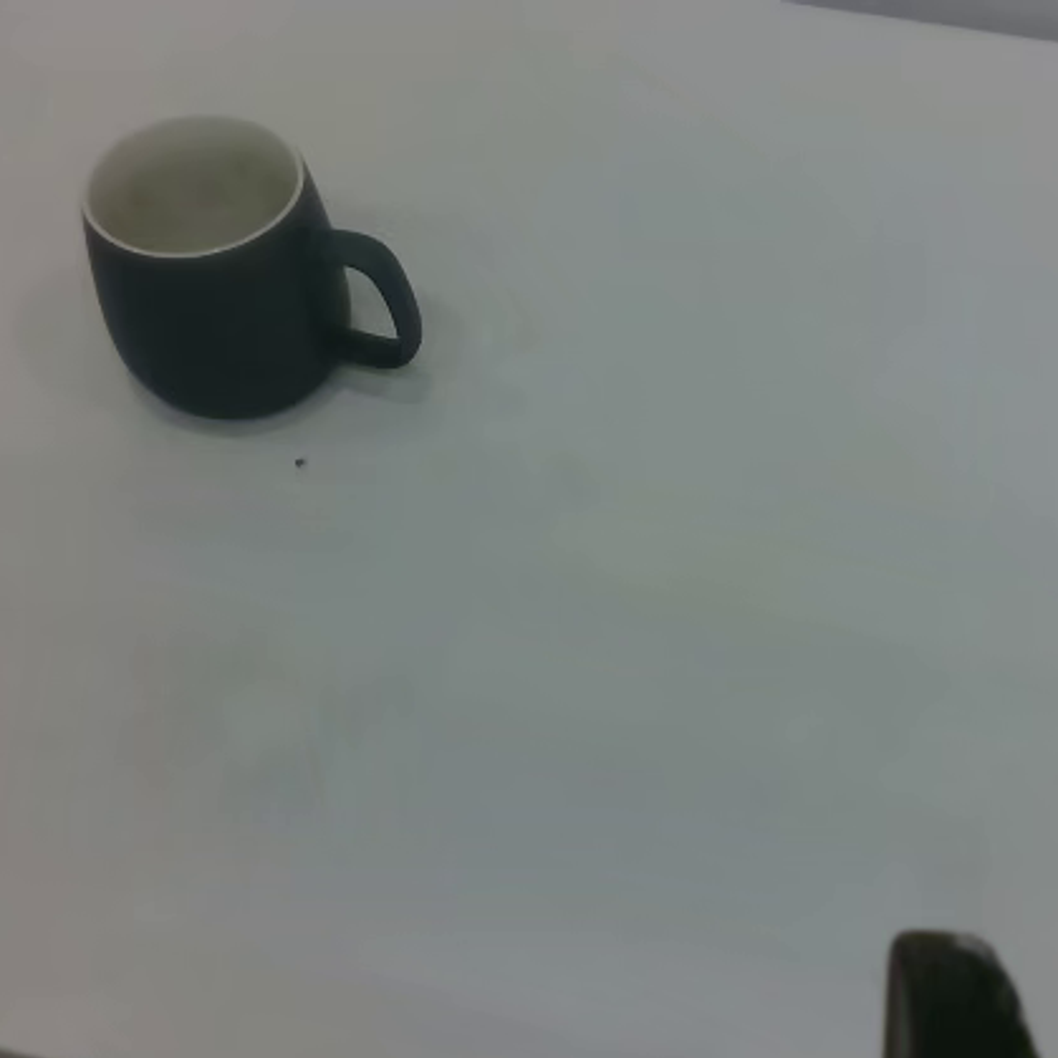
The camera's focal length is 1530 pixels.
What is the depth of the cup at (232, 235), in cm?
54.5
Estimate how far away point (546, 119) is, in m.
0.68
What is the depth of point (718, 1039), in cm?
46.5
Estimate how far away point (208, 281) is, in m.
0.54
